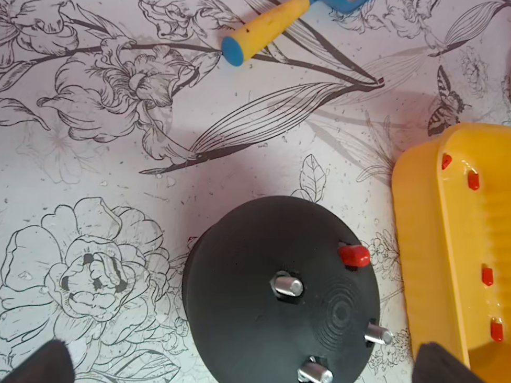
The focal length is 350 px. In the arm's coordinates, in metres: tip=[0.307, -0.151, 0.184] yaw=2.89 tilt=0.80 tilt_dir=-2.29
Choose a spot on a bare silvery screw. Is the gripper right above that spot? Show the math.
Bare silvery screw: at (378, 335)
Spot straight below the gripper: (141, 295)
Offset right in the image ≈ 0.101 m
Offset up in the image ≈ -0.012 m
Image right, in the arm's axes = (cos(yaw), sin(yaw)) = (cos(2.89), sin(2.89)) = (-0.969, 0.249)
Image up, in the arm's axes = (-sin(yaw), cos(yaw)) = (-0.249, -0.969)
Move = offset right · image right + offset up · image up = 0.101 · (-0.969, 0.249) + (-0.012) · (-0.249, -0.969) = (-0.095, 0.037) m
Target = tip + move = (0.307, -0.151) + (-0.095, 0.037) = (0.212, -0.114) m
Length of the move = √((-0.095)² + 0.037²) = 0.102 m
Lined up (within 0.02 m)? 0.102 ≥ 0.02, so no
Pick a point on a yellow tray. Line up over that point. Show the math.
Yellow tray: at (465, 229)
Spot straight below the gripper: (141, 295)
Offset right in the image ≈ 0.353 m
Offset up in the image ≈ 0.050 m
Image right, in the arm's axes = (cos(yaw), sin(yaw)) = (cos(2.89), sin(2.89)) = (-0.969, 0.249)
Image up, in the arm's axes = (-sin(yaw), cos(yaw)) = (-0.249, -0.969)
Move = offset right · image right + offset up · image up = 0.353 · (-0.969, 0.249) + 0.050 · (-0.249, -0.969) = (-0.355, 0.039) m
Target = tip + move = (0.307, -0.151) + (-0.355, 0.039) = (-0.048, -0.112) m
Length of the move = √((-0.355)² + 0.039²) = 0.357 m
Lined up already (within 0.02 m)? 0.357 ≥ 0.02, so no
